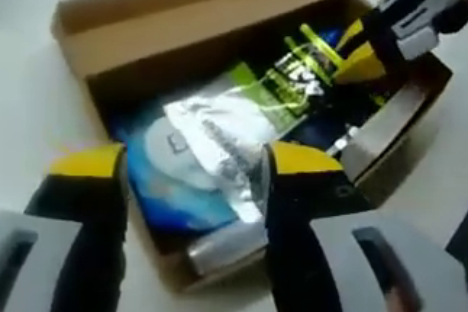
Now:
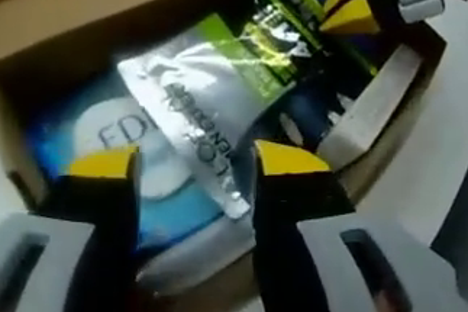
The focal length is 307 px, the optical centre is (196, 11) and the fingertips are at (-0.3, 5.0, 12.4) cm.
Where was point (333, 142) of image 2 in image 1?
[348, 151]
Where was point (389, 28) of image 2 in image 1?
[394, 63]
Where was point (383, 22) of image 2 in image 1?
[385, 60]
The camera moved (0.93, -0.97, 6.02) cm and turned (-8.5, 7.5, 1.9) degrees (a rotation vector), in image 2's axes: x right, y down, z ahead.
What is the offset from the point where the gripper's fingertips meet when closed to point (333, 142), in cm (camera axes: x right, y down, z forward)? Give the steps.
Match in image 1: (348, 151)
Lens distortion: too large to triangulate
Estimated depth ~ 16.2 cm
Right of the camera ~ 8.4 cm
Down from the camera ~ 8.1 cm
From the fingertips = (right, down, depth) - fingertips = (8.4, 8.1, 16.2) - (-0.3, 5.0, 12.4) = (8.7, 3.1, 3.8) cm
Between the fingers? no
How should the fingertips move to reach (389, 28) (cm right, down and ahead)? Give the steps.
Match in image 1: (394, 63)
Lens distortion: too large to triangulate
Estimated depth ~ 18.0 cm
Right of the camera ~ 13.2 cm
Down from the camera ~ 1.2 cm
From the fingertips = (right, down, depth) - fingertips = (13.2, 1.2, 18.0) - (-0.3, 5.0, 12.4) = (13.5, -3.8, 5.6) cm
Between the fingers? no
